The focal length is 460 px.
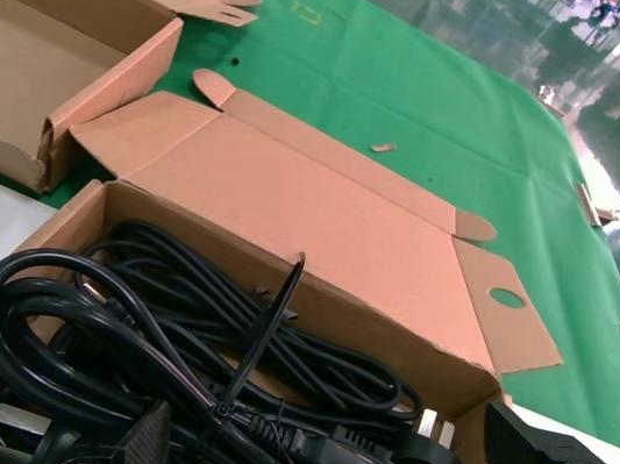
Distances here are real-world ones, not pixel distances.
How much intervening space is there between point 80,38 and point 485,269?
0.386 m

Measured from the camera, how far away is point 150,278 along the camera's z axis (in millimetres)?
243

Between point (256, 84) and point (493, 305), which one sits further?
point (256, 84)

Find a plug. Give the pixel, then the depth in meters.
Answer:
(428, 430), 0.241 meters

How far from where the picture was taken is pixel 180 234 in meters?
0.251

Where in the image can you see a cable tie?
[263,343]

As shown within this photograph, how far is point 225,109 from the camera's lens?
39.5cm

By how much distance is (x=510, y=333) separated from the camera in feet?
0.974

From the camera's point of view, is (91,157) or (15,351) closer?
(15,351)

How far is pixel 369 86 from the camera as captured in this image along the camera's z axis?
537 mm

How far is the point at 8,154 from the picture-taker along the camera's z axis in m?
0.242

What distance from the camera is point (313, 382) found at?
0.239 meters

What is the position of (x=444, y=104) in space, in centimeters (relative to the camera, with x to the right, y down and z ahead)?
(17.6, -16.7, 59.2)

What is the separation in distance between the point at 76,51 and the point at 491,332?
37.9 centimetres

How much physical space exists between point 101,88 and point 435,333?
0.245 m

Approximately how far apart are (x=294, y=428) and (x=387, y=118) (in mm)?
386

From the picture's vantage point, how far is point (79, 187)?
28.7 cm

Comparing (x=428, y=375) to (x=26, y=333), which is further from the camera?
(x=428, y=375)

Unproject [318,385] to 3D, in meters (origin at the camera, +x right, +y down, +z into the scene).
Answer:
(0.004, 0.079, 0.238)
